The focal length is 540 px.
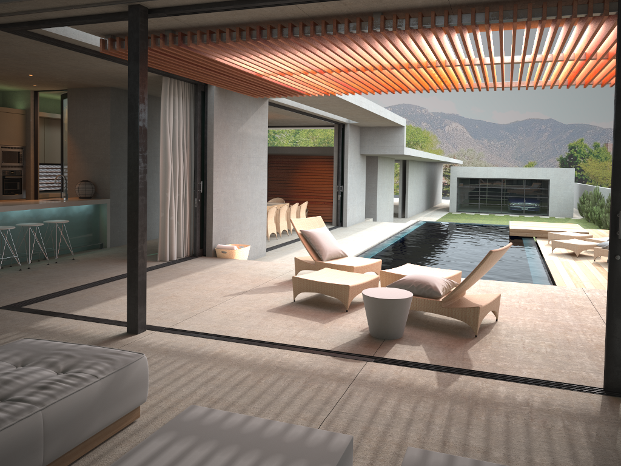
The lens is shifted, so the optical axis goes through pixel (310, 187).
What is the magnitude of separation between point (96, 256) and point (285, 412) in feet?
21.4

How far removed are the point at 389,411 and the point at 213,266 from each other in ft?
17.4

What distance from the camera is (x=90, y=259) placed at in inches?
340

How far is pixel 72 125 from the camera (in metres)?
10.1

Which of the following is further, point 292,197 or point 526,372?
point 292,197

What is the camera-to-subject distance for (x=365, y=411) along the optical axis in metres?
3.39

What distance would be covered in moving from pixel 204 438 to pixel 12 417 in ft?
2.81

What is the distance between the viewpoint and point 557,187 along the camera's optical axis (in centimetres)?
3046

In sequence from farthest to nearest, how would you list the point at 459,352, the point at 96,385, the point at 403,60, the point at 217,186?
the point at 217,186, the point at 403,60, the point at 459,352, the point at 96,385

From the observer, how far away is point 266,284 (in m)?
7.11

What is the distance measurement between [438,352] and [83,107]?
8147 mm

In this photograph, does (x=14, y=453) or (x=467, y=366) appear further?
(x=467, y=366)

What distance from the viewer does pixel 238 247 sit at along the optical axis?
9696mm

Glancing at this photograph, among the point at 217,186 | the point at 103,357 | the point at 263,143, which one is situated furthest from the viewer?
the point at 263,143

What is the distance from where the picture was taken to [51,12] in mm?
5041

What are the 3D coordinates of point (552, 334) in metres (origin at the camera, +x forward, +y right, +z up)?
(5.12, 2.31, -1.40)

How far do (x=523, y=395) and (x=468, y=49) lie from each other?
3364 mm

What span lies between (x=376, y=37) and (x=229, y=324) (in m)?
3.11

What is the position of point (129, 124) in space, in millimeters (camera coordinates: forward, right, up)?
(4807, -1624, 567)

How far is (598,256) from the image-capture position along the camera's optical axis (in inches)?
465

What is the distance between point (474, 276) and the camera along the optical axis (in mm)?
5073

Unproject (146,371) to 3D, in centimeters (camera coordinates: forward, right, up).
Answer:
(321, -98, -110)

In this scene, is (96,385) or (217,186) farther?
(217,186)
